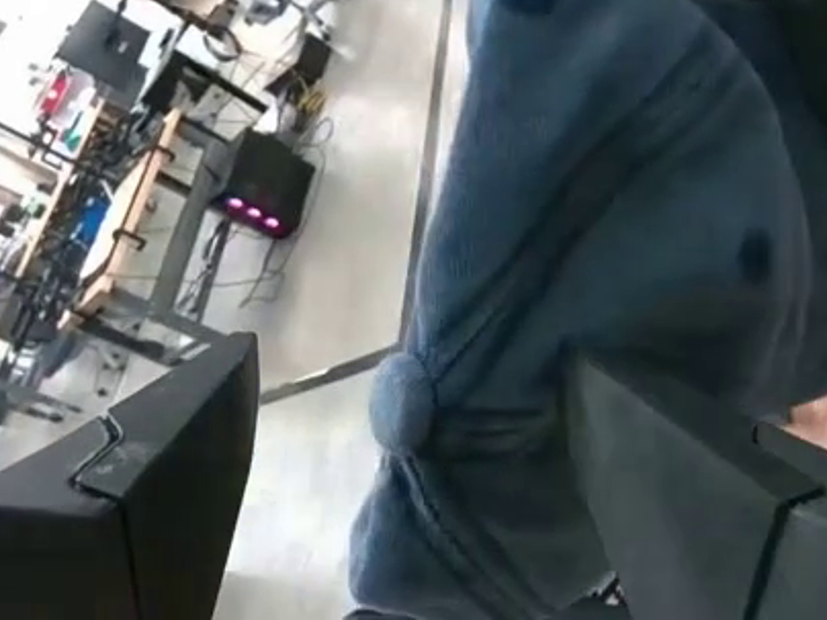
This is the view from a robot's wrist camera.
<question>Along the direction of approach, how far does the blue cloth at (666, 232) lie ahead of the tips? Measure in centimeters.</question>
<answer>About 1.4 centimeters</answer>
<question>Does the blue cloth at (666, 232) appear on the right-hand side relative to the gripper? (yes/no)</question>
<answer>Yes</answer>
